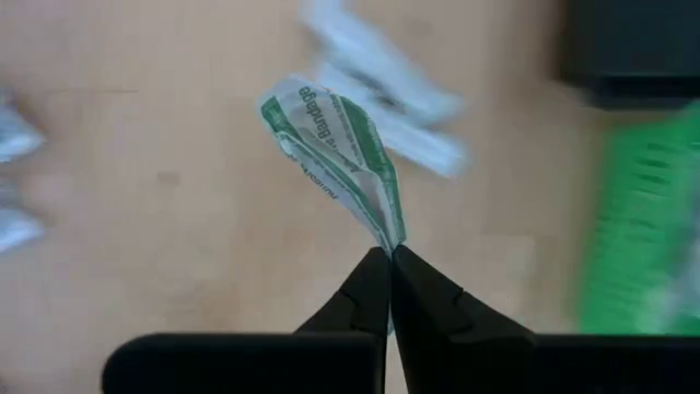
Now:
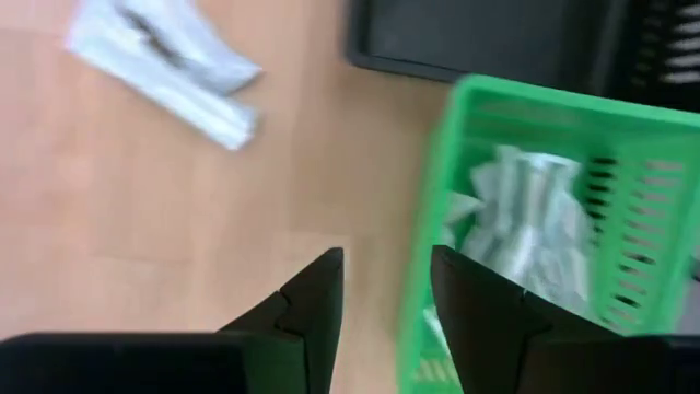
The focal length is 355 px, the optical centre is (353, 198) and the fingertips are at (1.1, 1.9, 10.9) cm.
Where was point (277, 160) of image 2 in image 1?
[477, 179]
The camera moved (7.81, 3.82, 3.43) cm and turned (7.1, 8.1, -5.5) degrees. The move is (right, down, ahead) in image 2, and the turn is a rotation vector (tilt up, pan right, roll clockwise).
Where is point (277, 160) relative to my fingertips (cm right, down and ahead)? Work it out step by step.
Match in image 1: (477, 179)
Lens distortion: small
Without the rotation = (477, 179) rotated by (-7.1, -8.1, 5.5) degrees = (422, 232)
Disparity in x = 422 - 277 = 145 px
Pixels from centre = 422 - 353 = 69 px
Depth = (focal length × move right - pixels from centre × move ahead) / disparity = (355 × 7.81 - 69 × 3.43) / 145 = (2772.55 - 236.67) / 145 = 2535.88 / 145 = 17.5 cm
Right of the camera = (x - centre x) × depth / focal length = (277 - 353) × 17.5 / 355 = -3.7 cm
Down from the camera = (y - centre y) × depth / focal length = (160 - 198) × 17.5 / 355 = -1.9 cm
Offset = (right, down, depth) - fingertips = (-3.7, -1.9, 17.5) - (1.1, 1.9, 10.9) = (-4.8, -3.8, 6.6) cm
If I closed now, would that point be between the fingertips? no
